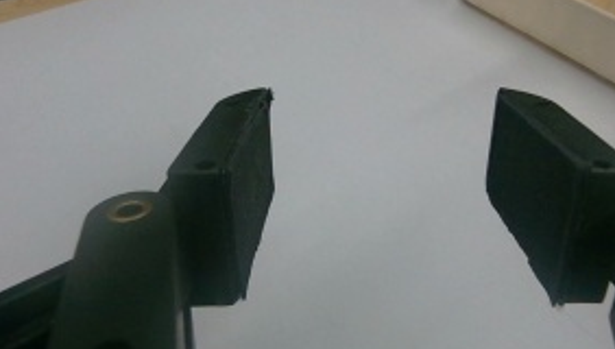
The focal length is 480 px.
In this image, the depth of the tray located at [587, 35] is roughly 31.2cm.
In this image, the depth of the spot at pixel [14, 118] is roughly 30.5cm.
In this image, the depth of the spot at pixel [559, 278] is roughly 8.2cm.
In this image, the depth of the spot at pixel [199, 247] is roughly 8.5cm.
